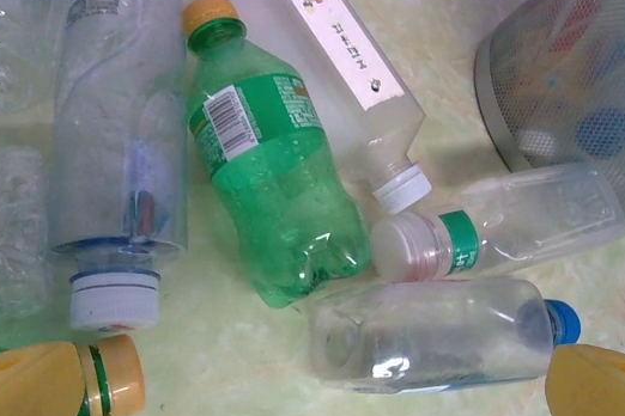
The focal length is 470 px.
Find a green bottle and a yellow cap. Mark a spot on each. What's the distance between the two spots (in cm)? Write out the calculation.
Green bottle: pixel (255, 126), depth ≈ 20.7 cm
Yellow cap: pixel (210, 7), depth ≈ 24.1 cm
Difference across the image ≈ 7.1 cm
Depth difference = 24.1 − 20.7 = 3.4 cm
Total distance = √(difference across the image² + depth difference²) = √(7.1² + 3.4²) = 7.9 cm
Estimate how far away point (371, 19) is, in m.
0.36
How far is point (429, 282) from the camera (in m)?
0.23
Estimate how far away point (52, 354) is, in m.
0.08
